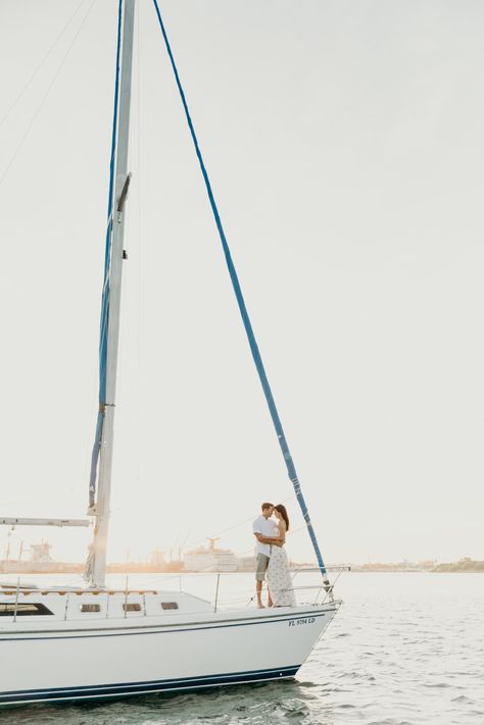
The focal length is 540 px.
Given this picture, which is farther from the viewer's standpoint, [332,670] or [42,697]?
[332,670]

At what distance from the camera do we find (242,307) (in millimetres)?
11047

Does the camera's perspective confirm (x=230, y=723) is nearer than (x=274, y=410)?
Yes

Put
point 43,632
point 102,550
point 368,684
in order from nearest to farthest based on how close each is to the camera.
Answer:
1. point 43,632
2. point 102,550
3. point 368,684

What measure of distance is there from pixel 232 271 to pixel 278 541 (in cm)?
543

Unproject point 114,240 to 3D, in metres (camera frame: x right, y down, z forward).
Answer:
(-2.45, -2.36, 10.38)

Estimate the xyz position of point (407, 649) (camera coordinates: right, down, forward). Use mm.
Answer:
(4941, 8545, 16047)

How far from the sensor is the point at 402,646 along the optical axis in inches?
648

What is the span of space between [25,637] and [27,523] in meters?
2.07

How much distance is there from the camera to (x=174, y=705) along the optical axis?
845 centimetres

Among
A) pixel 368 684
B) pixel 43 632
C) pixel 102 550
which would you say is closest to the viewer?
pixel 43 632

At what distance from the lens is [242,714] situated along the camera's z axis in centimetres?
814

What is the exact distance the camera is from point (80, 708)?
8.13 meters

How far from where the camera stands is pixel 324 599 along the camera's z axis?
9656mm

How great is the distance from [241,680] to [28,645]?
351 cm

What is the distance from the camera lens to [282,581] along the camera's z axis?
31.7ft

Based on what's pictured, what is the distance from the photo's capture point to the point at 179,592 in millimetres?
9633

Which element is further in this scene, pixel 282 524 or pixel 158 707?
pixel 282 524

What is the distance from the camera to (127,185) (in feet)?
34.2

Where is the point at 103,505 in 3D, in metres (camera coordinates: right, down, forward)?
(-2.43, 2.51, 9.48)

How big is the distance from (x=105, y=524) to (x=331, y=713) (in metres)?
4.77

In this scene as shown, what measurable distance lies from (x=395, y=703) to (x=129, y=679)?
15.8ft

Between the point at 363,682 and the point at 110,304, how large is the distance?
923 cm
